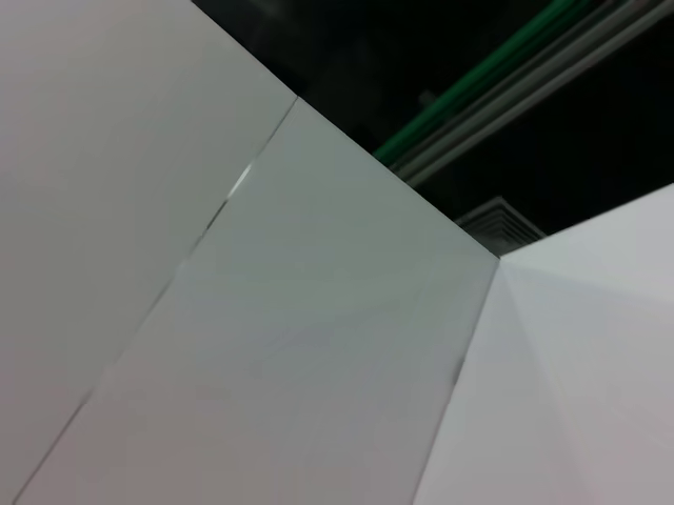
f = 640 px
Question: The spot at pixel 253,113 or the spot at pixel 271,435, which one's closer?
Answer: spot at pixel 271,435

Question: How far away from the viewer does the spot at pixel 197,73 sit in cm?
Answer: 76.1

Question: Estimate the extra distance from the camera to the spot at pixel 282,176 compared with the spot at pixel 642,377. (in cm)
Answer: 19.4

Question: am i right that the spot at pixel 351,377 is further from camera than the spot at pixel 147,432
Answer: Yes.

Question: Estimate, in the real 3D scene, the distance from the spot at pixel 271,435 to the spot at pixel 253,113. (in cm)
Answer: 38.4

